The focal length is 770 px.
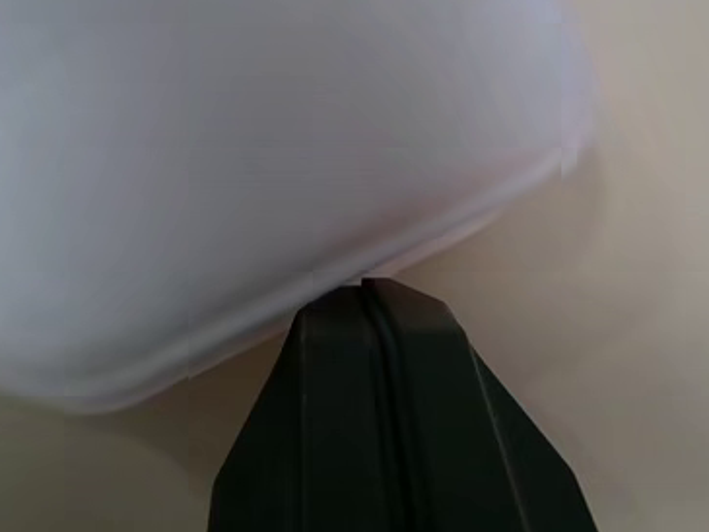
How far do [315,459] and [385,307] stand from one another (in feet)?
0.07

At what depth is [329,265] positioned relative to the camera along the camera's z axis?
0.270ft

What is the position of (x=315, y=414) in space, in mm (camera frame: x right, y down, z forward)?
(-3, 13, 66)

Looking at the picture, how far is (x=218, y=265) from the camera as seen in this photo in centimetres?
8.0

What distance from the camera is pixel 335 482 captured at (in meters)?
0.06

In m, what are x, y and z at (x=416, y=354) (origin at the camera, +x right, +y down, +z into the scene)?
(0.006, 0.008, 0.071)

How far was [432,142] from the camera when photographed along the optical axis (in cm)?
8.9

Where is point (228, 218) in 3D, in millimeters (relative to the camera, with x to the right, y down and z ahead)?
(-14, -5, 81)

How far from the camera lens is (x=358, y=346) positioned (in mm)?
73

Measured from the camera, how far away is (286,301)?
0.264 ft

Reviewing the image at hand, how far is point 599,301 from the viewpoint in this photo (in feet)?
0.37

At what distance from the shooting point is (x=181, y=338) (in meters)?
0.08

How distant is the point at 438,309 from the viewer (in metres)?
0.08
